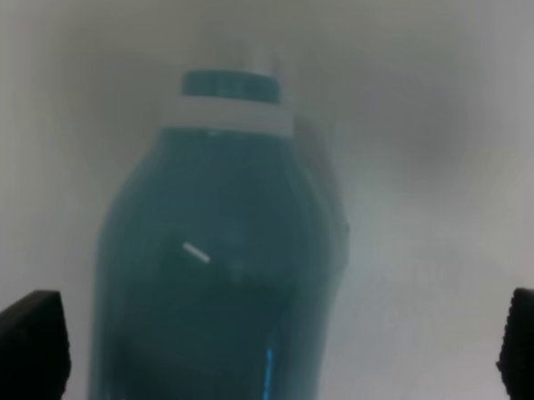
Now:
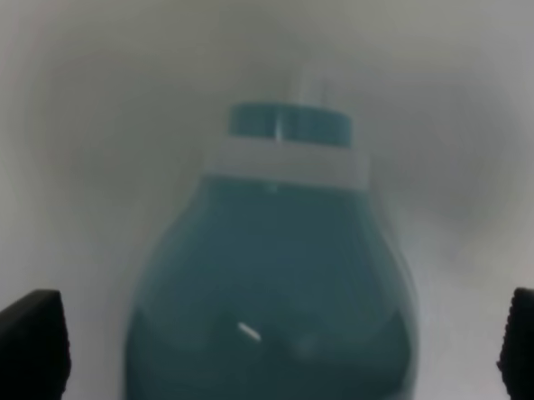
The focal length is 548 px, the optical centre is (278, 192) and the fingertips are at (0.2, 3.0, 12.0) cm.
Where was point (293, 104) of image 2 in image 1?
[236, 71]
